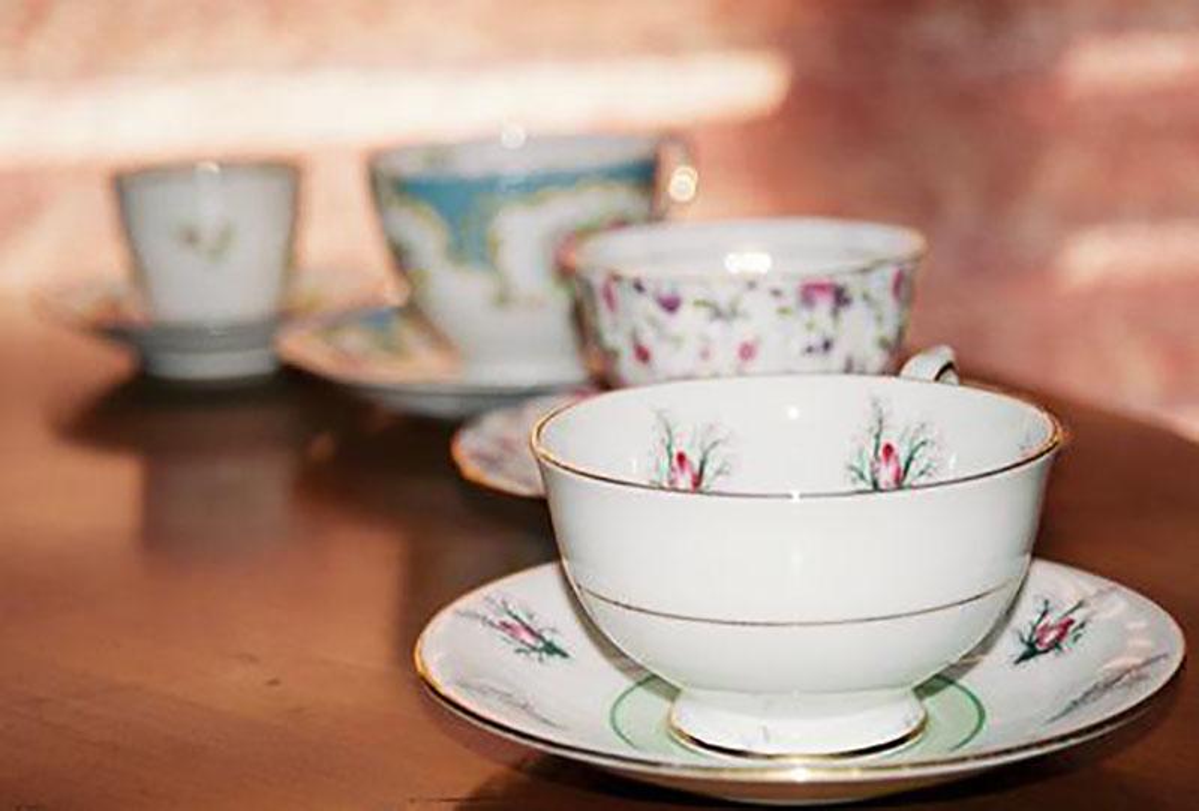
The saucer at column 965, row 709 and the blue and white teacup at column 514, row 237: which of them is farther from the lens?
blue and white teacup
I'd like to know the width of the blue and white teacup at column 514, row 237. (Unit: meters) Just the number.
0.089
The blurred teacup in background at column 744, row 296 or the small white cup: which one is farther away from the camera?
small white cup
width of the small white cup (meters)? Just the number.
0.053
